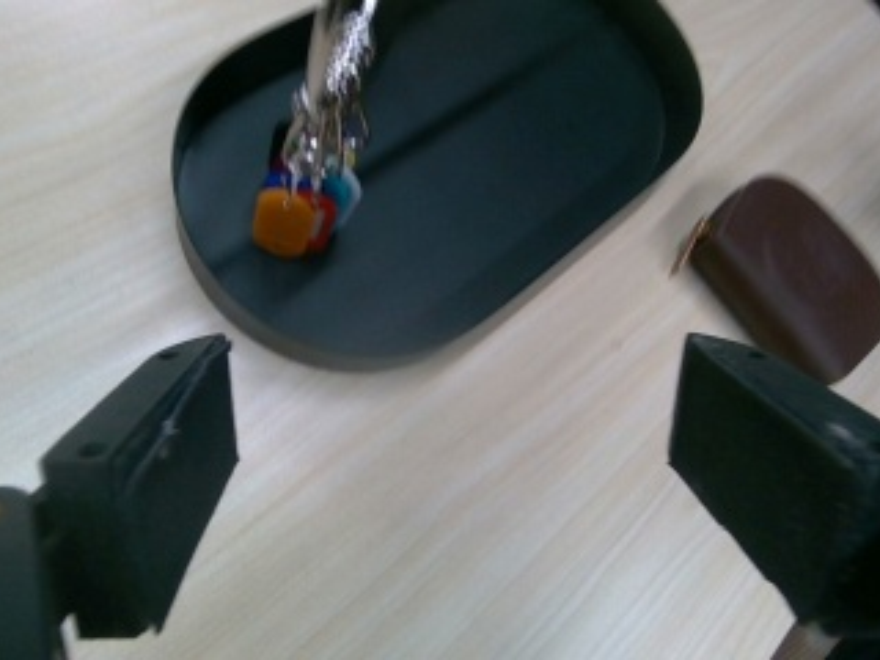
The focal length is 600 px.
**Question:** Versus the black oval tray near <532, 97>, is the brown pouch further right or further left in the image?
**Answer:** right

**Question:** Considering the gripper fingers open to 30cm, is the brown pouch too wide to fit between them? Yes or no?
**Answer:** No.

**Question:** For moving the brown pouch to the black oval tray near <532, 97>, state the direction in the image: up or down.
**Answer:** up

